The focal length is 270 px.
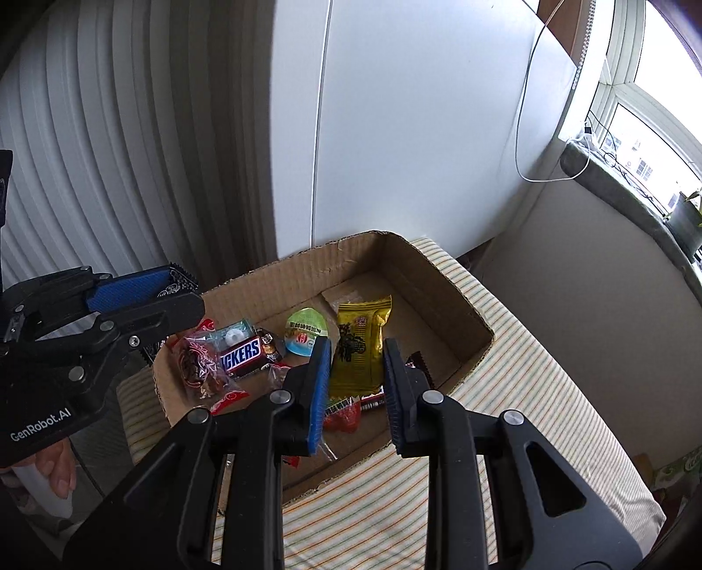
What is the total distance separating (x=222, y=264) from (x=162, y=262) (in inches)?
3.68

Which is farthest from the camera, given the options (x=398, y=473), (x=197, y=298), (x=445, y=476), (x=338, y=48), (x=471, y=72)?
(x=471, y=72)

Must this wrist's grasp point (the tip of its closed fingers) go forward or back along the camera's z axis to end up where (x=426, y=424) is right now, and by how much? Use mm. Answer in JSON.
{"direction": "back", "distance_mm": 62}

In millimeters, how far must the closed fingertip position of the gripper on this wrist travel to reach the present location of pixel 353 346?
25

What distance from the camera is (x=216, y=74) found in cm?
18.6

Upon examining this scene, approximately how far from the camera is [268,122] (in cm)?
14.7

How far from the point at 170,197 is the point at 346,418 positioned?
0.976 feet

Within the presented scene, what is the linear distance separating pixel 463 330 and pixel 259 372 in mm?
191

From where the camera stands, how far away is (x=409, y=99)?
20.0 centimetres

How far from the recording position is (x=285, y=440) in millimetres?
62

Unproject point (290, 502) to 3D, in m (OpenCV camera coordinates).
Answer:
(-0.036, 0.130, 0.113)

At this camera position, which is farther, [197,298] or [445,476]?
[197,298]

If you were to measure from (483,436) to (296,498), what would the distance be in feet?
0.40

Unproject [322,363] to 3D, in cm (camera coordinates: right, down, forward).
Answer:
(-1.1, 3.1, 9.3)

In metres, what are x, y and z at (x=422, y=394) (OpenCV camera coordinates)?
(0.021, 0.036, 0.075)

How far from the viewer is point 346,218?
0.27 meters

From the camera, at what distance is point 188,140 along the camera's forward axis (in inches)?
8.74

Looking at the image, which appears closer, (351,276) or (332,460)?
(332,460)

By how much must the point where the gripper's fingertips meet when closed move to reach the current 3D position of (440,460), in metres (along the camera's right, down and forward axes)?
(0.020, 0.007, -0.079)

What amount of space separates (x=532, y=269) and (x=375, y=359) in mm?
725

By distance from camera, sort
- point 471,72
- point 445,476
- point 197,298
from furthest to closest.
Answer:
point 471,72
point 197,298
point 445,476

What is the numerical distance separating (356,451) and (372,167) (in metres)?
0.24

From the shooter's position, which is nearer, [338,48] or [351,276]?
[338,48]

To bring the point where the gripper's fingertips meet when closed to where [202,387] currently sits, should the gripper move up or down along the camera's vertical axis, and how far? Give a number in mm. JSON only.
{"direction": "down", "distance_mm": 47}

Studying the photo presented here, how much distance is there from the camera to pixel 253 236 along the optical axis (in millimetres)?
312

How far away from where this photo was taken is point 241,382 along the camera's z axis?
0.21 metres

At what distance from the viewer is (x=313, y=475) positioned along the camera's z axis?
16.8cm
